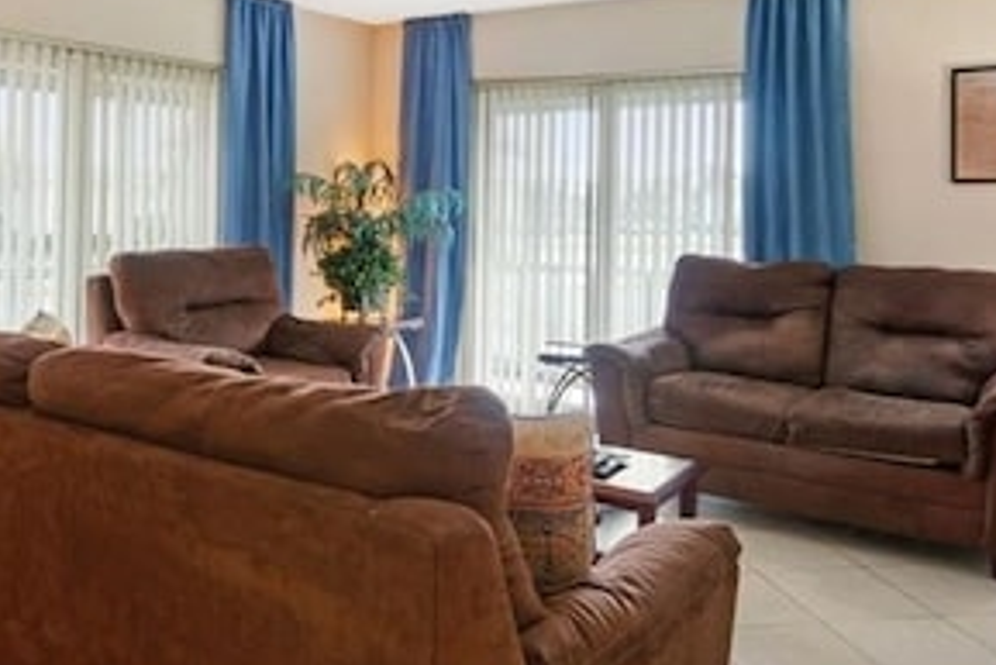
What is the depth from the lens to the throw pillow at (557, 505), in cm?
171.9
